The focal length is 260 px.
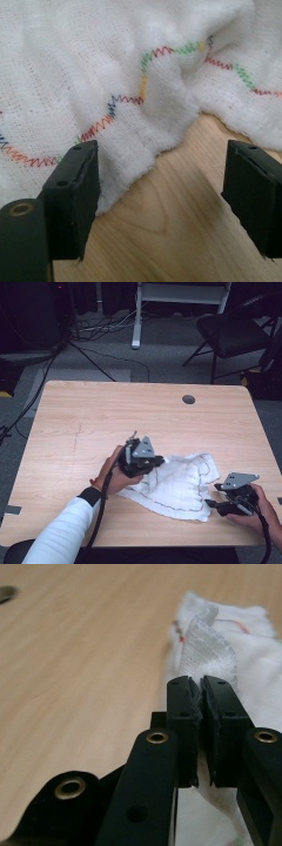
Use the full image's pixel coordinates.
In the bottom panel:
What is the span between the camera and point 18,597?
350mm

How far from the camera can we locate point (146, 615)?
28.3cm

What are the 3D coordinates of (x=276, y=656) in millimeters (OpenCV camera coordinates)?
(114, -41, 200)

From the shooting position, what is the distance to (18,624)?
1.028ft

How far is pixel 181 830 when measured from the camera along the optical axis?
151mm

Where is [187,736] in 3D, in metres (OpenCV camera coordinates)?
(0.016, 0.010, 0.084)

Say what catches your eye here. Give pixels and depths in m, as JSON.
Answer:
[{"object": "cloth", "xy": [204, 652], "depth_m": 0.142}]

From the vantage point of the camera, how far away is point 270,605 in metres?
0.255

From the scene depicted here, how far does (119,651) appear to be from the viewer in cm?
25.5

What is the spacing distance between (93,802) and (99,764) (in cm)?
13.2

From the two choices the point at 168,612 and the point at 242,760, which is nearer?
the point at 242,760

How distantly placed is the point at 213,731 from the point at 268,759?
2.4cm

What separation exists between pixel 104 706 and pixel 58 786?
0.155 m

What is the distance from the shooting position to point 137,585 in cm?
32.1

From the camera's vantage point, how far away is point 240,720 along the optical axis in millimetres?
78

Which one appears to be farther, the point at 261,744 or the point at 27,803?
the point at 27,803

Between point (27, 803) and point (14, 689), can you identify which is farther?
point (14, 689)

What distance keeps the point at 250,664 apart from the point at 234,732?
14.2 centimetres
